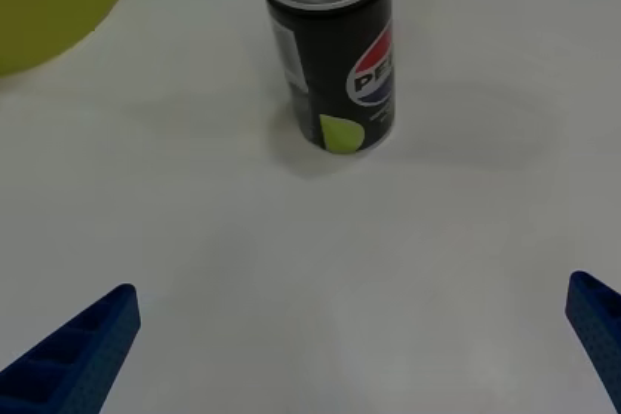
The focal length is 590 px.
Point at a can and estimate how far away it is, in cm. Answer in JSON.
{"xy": [329, 2], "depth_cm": 21.7}
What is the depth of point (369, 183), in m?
0.288
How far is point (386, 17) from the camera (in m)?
0.238
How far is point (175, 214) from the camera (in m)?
0.287
